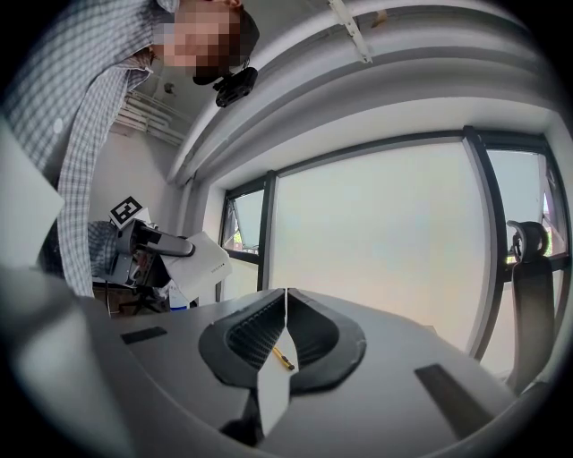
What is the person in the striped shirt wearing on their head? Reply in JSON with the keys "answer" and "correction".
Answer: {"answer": "a dark cap", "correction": "The shirt is checked, not striped."}
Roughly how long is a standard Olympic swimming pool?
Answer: A standard Olympic swimming pool is 50 metres long.
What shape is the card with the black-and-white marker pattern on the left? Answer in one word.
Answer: Square
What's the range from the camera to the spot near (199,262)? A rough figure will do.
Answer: Depth: 19 cm.
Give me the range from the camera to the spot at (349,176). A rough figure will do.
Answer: I'd say 87 cm.
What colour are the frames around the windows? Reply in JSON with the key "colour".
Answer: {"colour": "black"}
